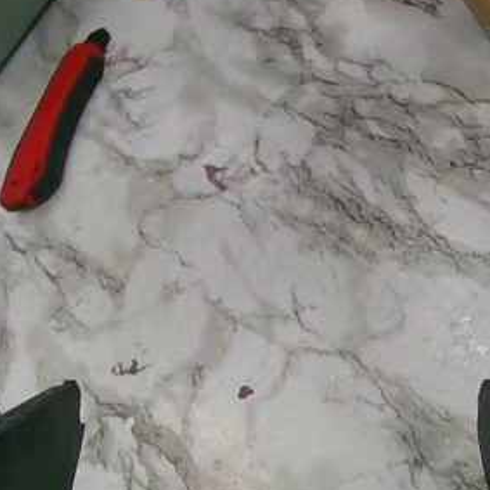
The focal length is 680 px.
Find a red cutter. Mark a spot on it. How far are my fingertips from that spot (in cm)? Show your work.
Where the fingertips would meet: at (276, 400), depth ≈ 14.9 cm
Red cutter: at (38, 163), depth ≈ 47.9 cm
Forward = object depth - fingertip depth = 47.9 - 14.9 = 33.0 cm
Right of the fingertips ≈ -18.1 cm
Down from the fingertips ≈ -12.4 cm
Distance = √(forward² + right² + down²) = √(33.0² + (-18.1)² + (-12.4)²) = 39.6 cm
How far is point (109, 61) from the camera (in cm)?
51.7
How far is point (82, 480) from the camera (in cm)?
40.2
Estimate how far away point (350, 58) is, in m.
0.43
